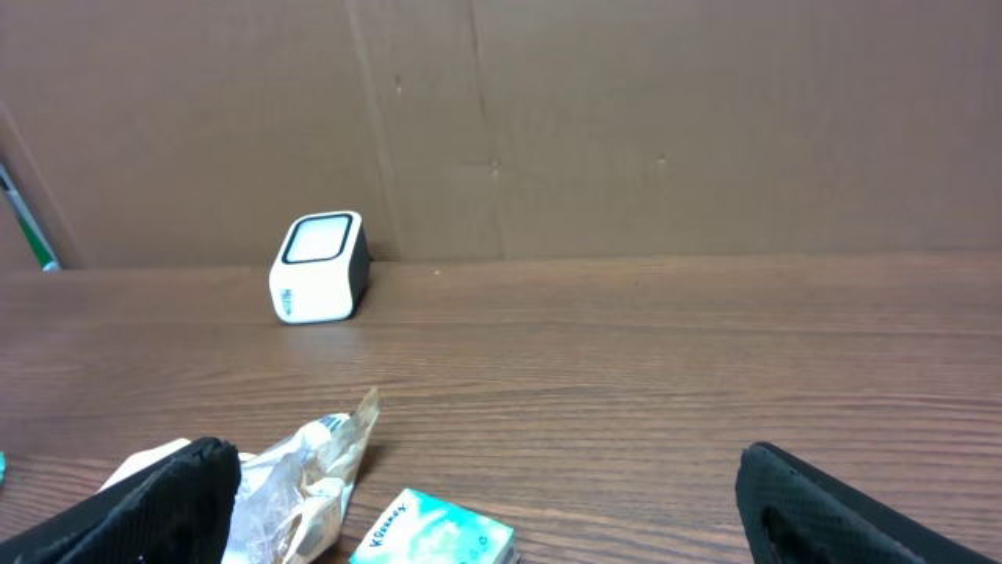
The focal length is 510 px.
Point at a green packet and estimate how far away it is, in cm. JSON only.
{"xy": [426, 531], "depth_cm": 26.5}
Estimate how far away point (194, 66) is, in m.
0.650
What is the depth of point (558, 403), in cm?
38.9
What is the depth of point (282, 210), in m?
0.717
